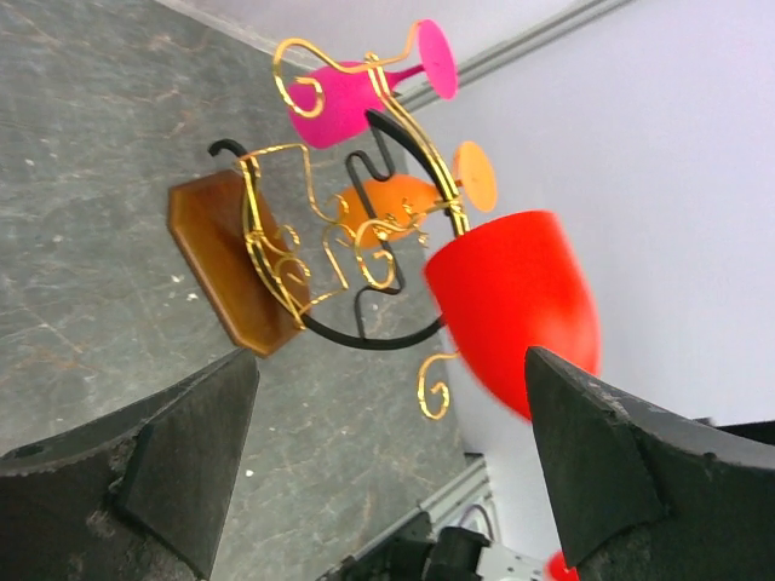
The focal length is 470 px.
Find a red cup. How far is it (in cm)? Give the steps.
Pixel: (506, 283)
Edge pixels: (456, 344), (588, 285)
Apparent size = sqrt((588 - 456)^2 + (344 - 285)^2) = 145 px
True size: about 7.8 cm
Distance = focal length * true size / apparent size = 470 * 7.8 / 145 = 25.3 cm
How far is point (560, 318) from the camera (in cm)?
23.9
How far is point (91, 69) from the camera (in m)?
0.46
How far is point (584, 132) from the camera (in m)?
0.78
